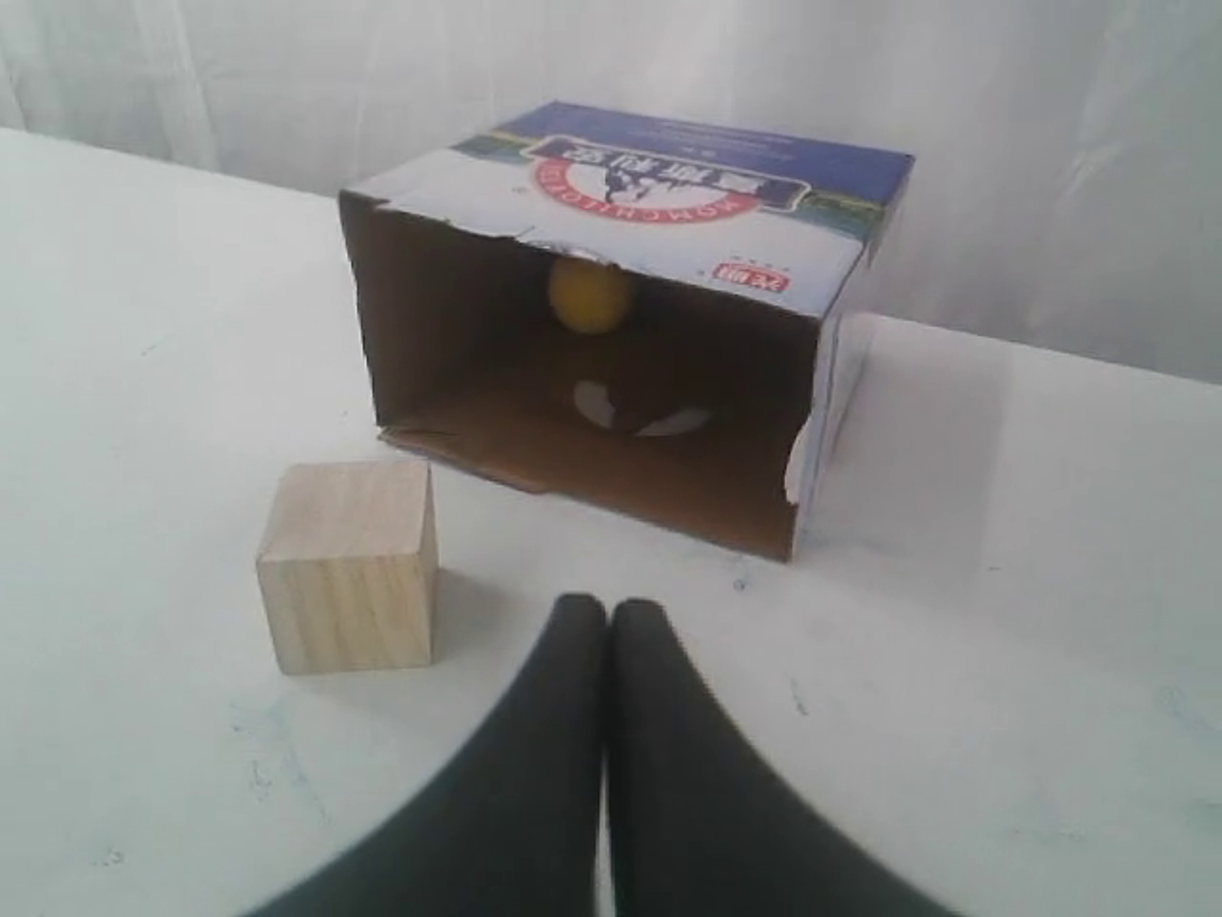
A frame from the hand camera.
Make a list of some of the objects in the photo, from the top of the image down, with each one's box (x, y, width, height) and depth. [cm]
- open cardboard box: [340, 105, 571, 455], 55.3 cm
- yellow ball: [548, 258, 84, 76], 59.0 cm
- wooden cube: [256, 458, 181, 216], 35.6 cm

